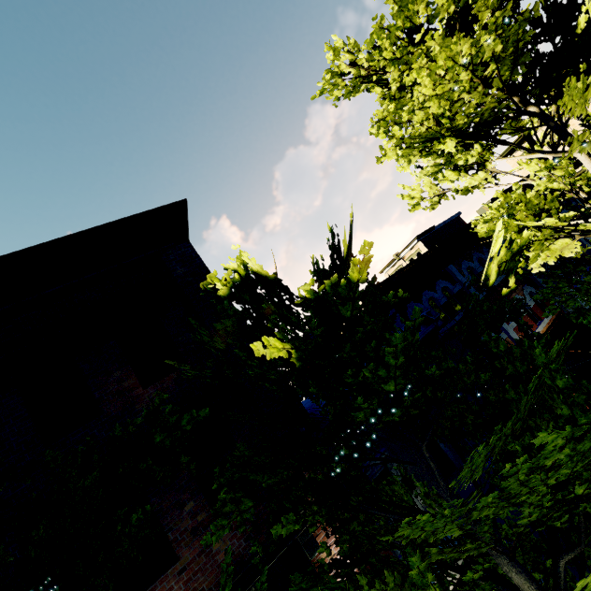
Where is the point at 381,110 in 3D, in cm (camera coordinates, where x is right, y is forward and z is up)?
(278, 970, 596)

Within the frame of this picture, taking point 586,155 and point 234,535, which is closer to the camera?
point 234,535

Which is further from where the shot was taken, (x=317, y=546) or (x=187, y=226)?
(x=187, y=226)

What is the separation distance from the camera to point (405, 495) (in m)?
5.28

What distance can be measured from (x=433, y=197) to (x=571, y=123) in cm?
3112

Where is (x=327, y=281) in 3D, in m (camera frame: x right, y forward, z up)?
(0.29, 2.74, 0.12)

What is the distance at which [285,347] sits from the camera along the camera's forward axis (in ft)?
8.78

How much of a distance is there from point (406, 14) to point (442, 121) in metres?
2.89

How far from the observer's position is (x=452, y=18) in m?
8.18

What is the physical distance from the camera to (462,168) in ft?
36.3

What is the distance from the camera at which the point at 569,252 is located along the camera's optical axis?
29.4ft

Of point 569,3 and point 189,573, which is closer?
point 189,573

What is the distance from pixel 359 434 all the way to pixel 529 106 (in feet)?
34.2

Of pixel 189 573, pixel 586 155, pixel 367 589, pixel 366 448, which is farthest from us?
pixel 586 155

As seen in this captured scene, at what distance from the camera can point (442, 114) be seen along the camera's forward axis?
8684 mm

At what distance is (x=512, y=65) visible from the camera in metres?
8.02

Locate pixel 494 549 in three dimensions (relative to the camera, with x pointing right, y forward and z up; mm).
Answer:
(2240, 3370, -2870)

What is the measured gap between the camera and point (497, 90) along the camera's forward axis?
9175mm

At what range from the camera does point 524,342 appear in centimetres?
416

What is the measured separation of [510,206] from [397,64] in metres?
5.45

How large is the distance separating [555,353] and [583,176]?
1047 centimetres

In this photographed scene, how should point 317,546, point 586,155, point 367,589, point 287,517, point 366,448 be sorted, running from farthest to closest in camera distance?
point 586,155 → point 317,546 → point 366,448 → point 287,517 → point 367,589

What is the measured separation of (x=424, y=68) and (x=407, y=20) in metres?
1.29
